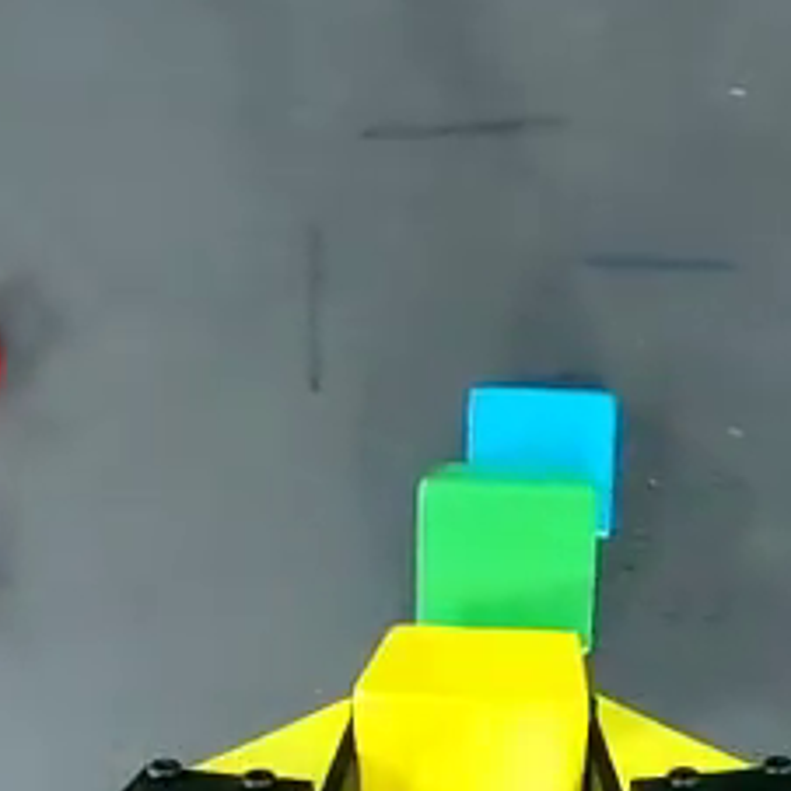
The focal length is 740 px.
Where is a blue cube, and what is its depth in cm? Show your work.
Location: (526, 428)
Edges: (468, 456), (615, 463)
Apparent span = sqrt((615 - 468)^2 + (463 - 456)^2) = 147 px
Real span: about 3.0 cm
Distance from the camera = focal length * real span / apparent span = 740 * 3.0 / 147 = 15.1 cm
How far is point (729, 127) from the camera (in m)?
0.170
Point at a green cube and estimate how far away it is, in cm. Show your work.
Location: (502, 544)
Edges: (419, 543), (597, 565)
Apparent span = sqrt((597 - 419)^2 + (565 - 543)^2) = 179 px
Real span: about 3.0 cm
Distance from the camera = focal length * real span / apparent span = 740 * 3.0 / 179 = 12.4 cm
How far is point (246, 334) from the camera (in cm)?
18.5
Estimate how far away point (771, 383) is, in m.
0.172
